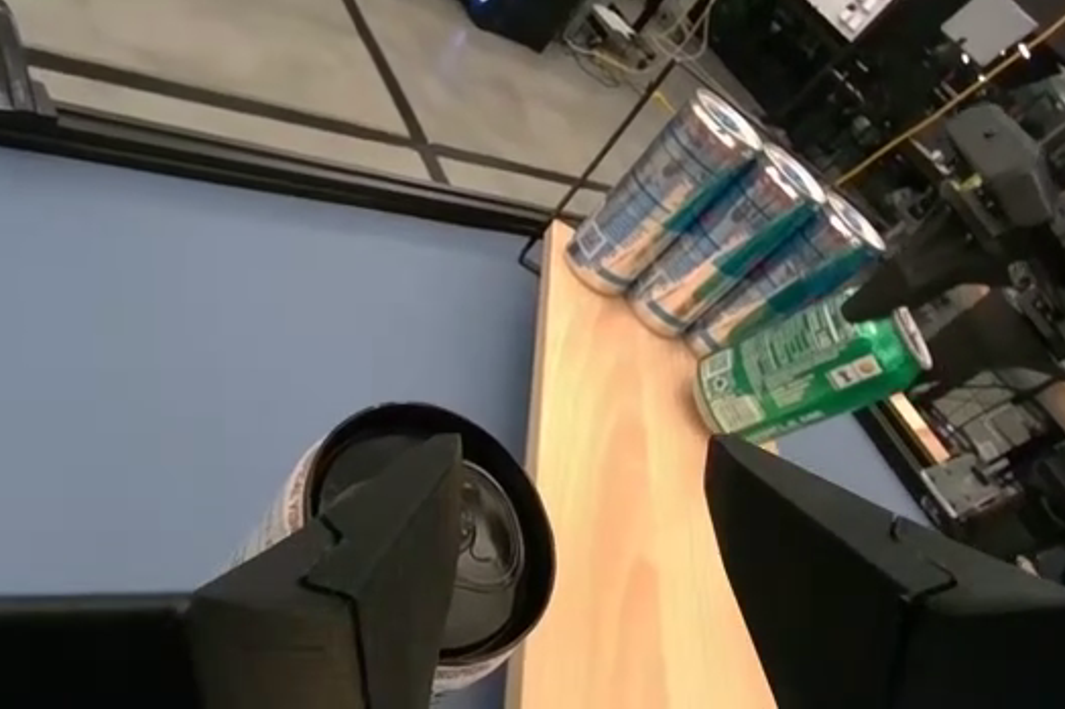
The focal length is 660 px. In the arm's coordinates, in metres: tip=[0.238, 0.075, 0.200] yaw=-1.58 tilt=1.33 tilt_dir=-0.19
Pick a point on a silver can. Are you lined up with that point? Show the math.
Silver can: pixel (503, 537)
Going straight down, the gripper lands at: (471, 559)
Error right in the image: about 0.007 m
Error up in the image: about 0.008 m
Image right, in the arm's axes = (cos(yaw), sin(yaw)) = (cos(-1.58), sin(-1.58)) = (-0.009, -1.000)
Image up, in the arm's axes = (-sin(yaw), cos(yaw)) = (1.000, -0.009)
Move = error right * image right + error up * image up = 0.007 * (-0.009, -1.000) + 0.008 * (1.000, -0.009) = (0.008, -0.007) m
Goal = tip + move = (0.238, 0.075) + (0.008, -0.007) = (0.246, 0.068) m
Length of the move = sqrt(0.008^2 + (-0.007)^2) = 0.011 m
Lined up (within 0.02 m)? 0.011 < 0.02, so yes
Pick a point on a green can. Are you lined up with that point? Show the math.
Green can: pixel (813, 364)
Going straight down, the gripper lands at: (471, 559)
Error right in the image: about 0.205 m
Error up in the image: about 0.209 m
Image right, in the arm's axes = (cos(yaw), sin(yaw)) = (cos(-1.58), sin(-1.58)) = (-0.009, -1.000)
Image up, in the arm's axes = (-sin(yaw), cos(yaw)) = (1.000, -0.009)
Move = error right * image right + error up * image up = 0.205 * (-0.009, -1.000) + 0.209 * (1.000, -0.009) = (0.207, -0.207) m
Goal = tip + move = (0.238, 0.075) + (0.207, -0.207) = (0.445, -0.132) m
Length of the move = sqrt(0.207^2 + (-0.207)^2) = 0.293 m
Lined up (within 0.02 m)? 0.293 >= 0.02, so no
